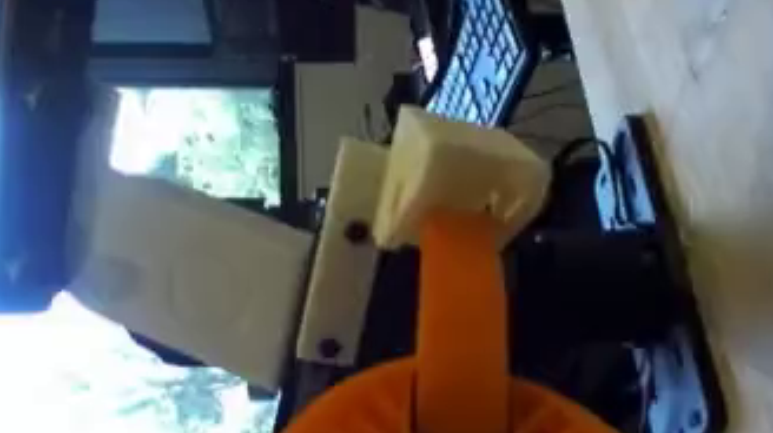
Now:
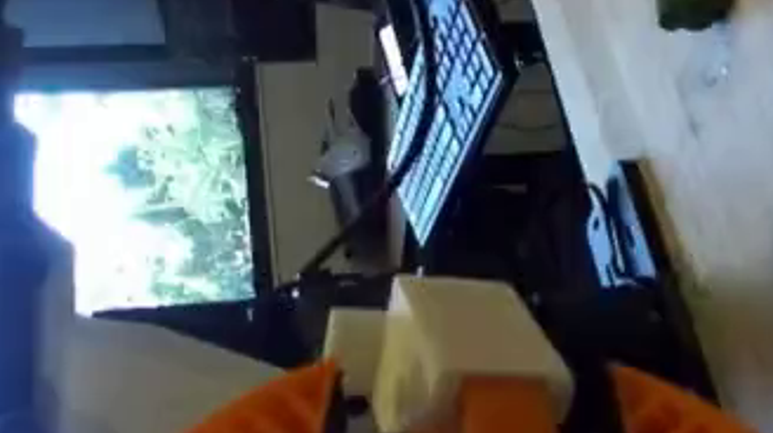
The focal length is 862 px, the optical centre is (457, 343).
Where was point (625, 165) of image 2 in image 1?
[632, 120]
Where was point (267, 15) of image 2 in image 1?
[308, 14]
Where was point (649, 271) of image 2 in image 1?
[648, 217]
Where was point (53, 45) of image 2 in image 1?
[101, 40]
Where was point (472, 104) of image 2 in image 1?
[497, 84]
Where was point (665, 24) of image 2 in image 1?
out of view
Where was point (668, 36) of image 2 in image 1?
out of view
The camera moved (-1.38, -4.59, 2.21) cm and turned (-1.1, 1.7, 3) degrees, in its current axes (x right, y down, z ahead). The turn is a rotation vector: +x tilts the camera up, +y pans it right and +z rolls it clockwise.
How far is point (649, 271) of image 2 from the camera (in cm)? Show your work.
In image 1: (648, 217)
Lens distortion: small
Without the rotation = (648, 217) rotated by (1.1, -1.7, -3) degrees = (615, 192)
Parallax in y = 192 − 271 = -79 px
Pixels from centre = 192 − 343 = -151 px
Depth = (focal length × move down − pixels from centre × move ahead) / parallax = (862 × (-4.59) − (-151) × 2.21) / (-79) = (-3956.58 − (-333.71)) / (-79) = -3622.87 / (-79) = 45.9 cm
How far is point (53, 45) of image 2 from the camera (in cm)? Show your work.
In image 1: (101, 40)
Lens distortion: small
Without the rotation = (101, 40) rotated by (1.1, -1.7, -3) degrees = (52, 37)
Parallax in y = 37 − 45 = -8 px, too small to triangulate
Depth ≈ 374.9 cm
